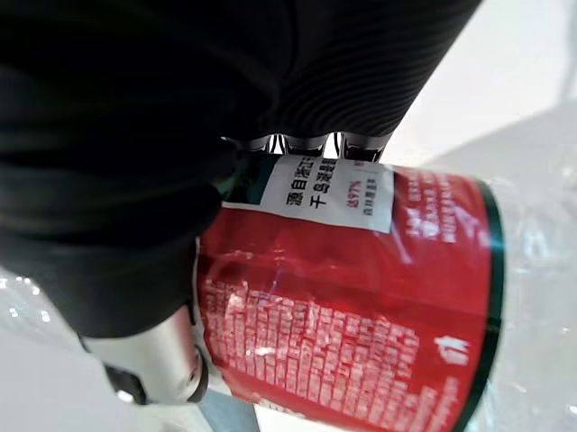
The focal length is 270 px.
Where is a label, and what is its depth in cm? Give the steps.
Location: (353, 328)
Edges: (198, 300), (500, 300)
Size in the image = 500 - 198 = 302 px
Actual size ~ 7.8 cm
Distance = focal length * actual size / size in the image = 270 * 7.8 / 302 = 7.0 cm
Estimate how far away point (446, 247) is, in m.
0.072
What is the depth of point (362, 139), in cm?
8.6
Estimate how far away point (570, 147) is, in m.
0.137
